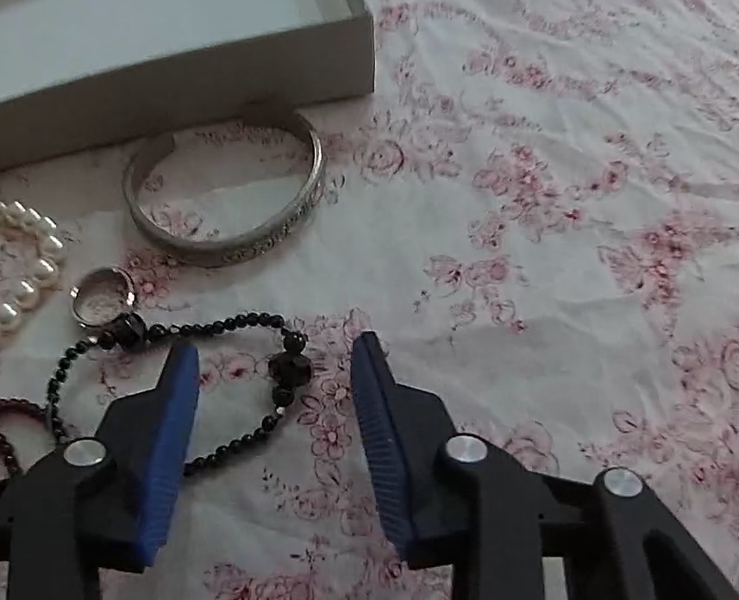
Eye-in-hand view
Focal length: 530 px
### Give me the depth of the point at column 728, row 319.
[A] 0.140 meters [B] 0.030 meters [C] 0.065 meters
A

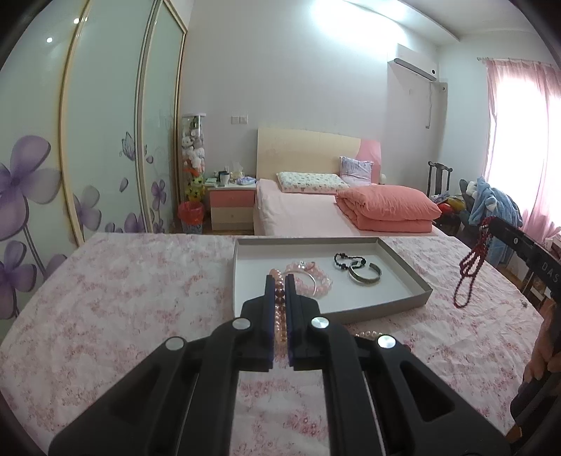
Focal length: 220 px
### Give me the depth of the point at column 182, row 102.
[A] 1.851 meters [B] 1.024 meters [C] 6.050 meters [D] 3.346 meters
A

